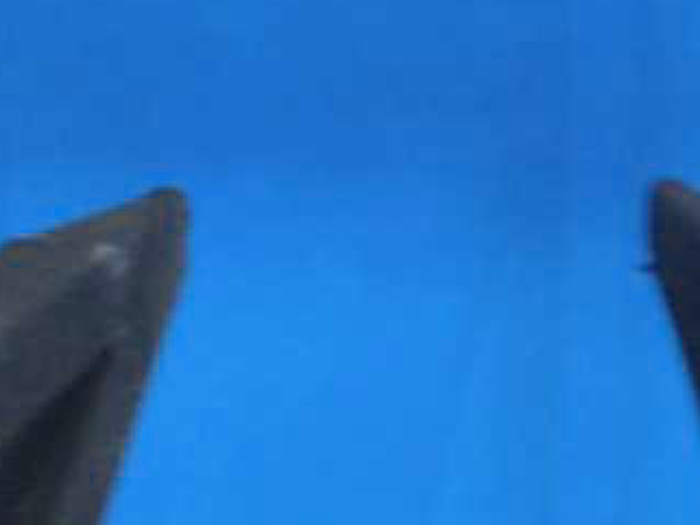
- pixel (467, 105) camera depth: 25 centimeters
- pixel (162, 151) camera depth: 25 centimeters
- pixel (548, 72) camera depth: 24 centimeters
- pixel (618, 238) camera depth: 24 centimeters
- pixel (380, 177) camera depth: 25 centimeters
